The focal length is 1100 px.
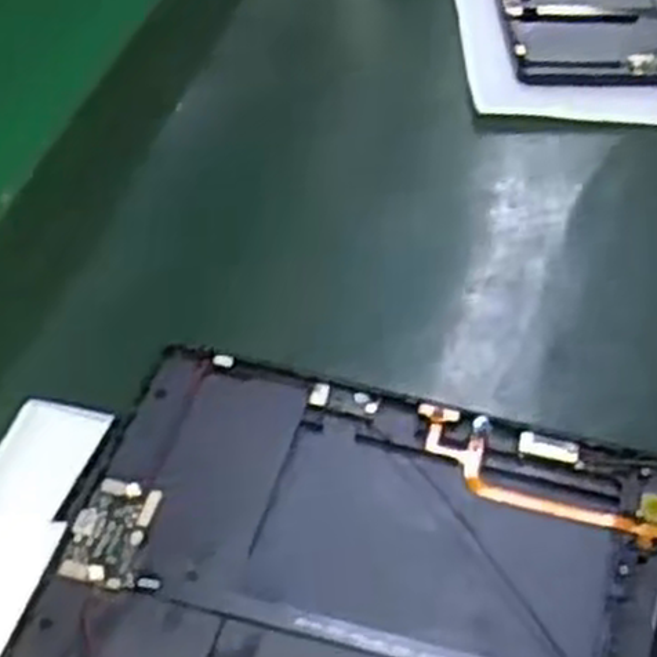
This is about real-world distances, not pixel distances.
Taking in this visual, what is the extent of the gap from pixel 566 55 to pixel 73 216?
25.7cm

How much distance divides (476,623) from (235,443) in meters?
0.10

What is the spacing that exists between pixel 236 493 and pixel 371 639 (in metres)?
0.07

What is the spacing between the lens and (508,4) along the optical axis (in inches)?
23.07

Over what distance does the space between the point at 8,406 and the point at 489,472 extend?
175mm

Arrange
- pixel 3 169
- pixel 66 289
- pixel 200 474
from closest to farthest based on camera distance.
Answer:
pixel 200 474 < pixel 66 289 < pixel 3 169

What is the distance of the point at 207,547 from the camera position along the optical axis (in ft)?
1.16

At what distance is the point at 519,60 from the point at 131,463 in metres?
0.30

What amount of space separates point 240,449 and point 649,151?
0.26m

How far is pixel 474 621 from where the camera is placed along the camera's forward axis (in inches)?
13.17

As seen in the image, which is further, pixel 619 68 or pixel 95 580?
pixel 619 68

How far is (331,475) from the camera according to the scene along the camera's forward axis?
0.37 meters

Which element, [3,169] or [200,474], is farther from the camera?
[3,169]

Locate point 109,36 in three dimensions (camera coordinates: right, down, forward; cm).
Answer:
(-10.9, -14.6, 55.9)

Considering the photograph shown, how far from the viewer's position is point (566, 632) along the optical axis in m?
0.33

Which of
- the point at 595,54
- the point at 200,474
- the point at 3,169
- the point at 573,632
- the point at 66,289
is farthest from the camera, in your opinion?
the point at 595,54

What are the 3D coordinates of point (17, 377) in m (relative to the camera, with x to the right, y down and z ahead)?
(-0.116, 0.018, 0.415)

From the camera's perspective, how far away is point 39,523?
35.7cm

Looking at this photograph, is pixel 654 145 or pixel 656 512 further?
pixel 654 145

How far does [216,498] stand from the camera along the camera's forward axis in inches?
14.31

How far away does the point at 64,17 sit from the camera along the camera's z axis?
1.838 feet

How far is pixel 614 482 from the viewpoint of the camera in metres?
0.37

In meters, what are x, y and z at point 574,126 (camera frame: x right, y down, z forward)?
(0.118, -0.097, 0.525)
